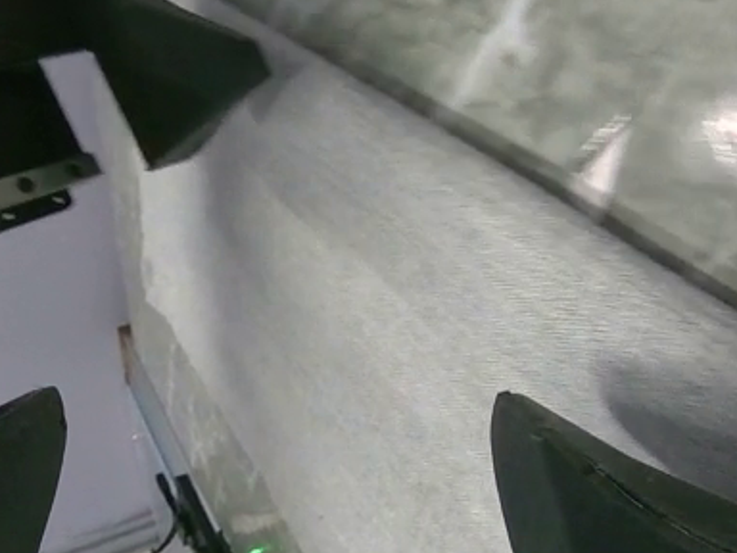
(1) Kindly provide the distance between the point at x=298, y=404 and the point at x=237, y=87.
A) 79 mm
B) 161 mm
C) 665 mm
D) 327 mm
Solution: B
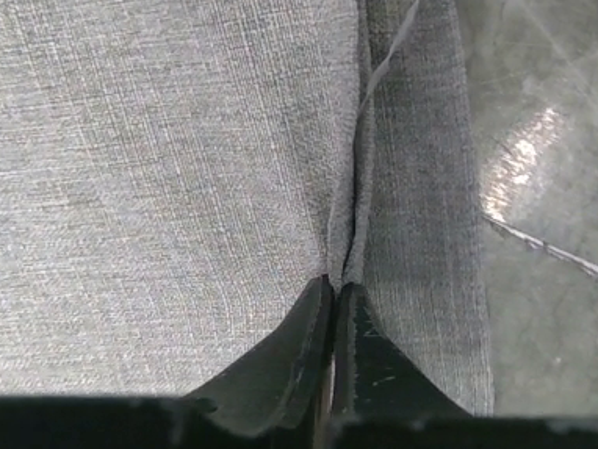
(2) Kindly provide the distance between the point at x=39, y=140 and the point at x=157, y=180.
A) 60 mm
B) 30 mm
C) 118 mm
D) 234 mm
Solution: B
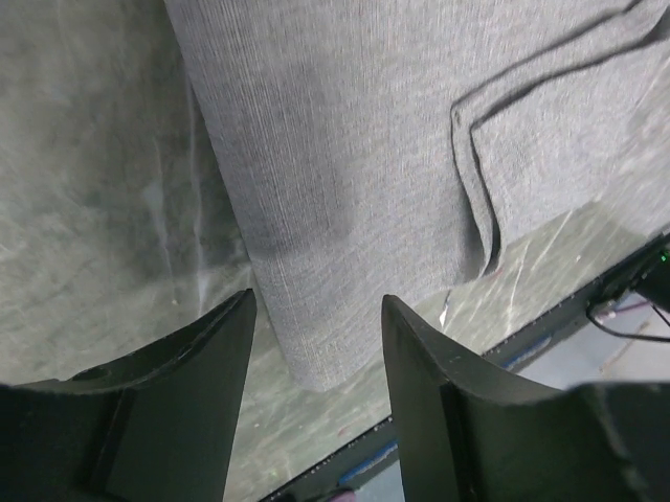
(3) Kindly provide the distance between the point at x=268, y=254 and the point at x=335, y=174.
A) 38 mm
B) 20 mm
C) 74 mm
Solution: A
